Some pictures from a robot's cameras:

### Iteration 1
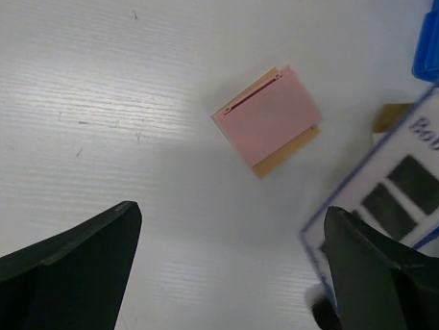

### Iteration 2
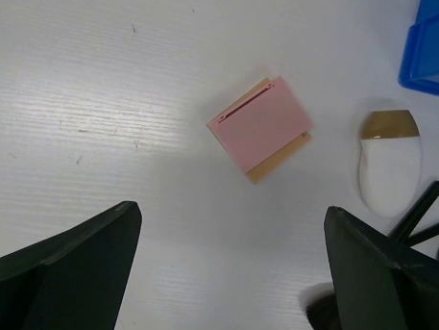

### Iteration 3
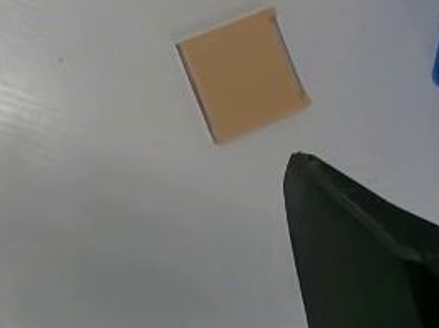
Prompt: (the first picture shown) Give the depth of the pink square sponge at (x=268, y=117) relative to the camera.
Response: Approx. 302 mm

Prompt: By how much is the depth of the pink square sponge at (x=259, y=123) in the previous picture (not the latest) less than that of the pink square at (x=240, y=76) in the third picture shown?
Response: 91 mm

